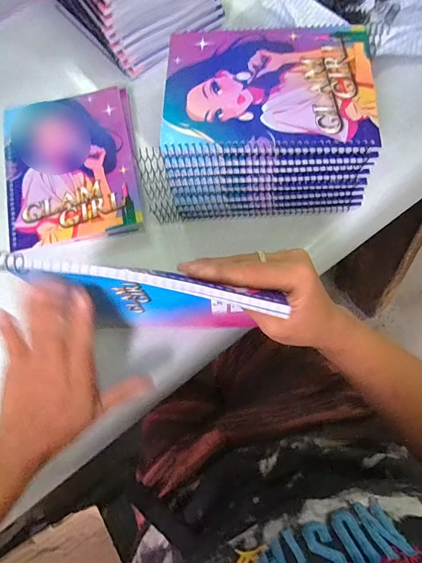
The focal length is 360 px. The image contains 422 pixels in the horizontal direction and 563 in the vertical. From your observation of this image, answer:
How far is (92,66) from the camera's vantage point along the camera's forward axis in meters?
0.486

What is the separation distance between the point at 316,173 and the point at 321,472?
0.998 ft

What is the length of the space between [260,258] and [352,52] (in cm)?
24.4

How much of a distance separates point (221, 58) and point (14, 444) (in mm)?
392

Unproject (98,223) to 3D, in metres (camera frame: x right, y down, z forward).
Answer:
(-0.122, -0.064, 0.391)

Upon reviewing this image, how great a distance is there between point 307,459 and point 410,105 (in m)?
0.441

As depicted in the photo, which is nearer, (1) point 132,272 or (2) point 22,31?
(1) point 132,272

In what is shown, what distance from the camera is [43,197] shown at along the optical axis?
405 millimetres

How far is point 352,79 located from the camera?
0.341m

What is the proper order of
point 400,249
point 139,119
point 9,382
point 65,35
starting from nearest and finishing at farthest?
point 9,382 < point 139,119 < point 65,35 < point 400,249

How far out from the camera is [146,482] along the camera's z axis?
0.449m

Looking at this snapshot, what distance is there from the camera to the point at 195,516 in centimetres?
37.8

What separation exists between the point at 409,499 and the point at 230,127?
0.331m

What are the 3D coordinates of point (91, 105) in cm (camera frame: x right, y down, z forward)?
(-14.8, -21.9, 44.5)

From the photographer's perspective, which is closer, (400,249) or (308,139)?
(308,139)

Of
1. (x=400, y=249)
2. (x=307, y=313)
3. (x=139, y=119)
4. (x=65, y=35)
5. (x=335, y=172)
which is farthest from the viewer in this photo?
(x=400, y=249)

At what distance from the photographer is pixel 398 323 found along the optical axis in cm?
114.5

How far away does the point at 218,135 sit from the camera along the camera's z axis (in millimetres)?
328

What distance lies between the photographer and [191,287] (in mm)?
232

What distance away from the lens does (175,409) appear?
0.523 metres

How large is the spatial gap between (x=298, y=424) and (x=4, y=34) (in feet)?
2.160

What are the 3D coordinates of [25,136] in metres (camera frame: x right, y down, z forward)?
(-0.224, -0.174, 0.432)

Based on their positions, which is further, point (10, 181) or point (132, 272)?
point (10, 181)
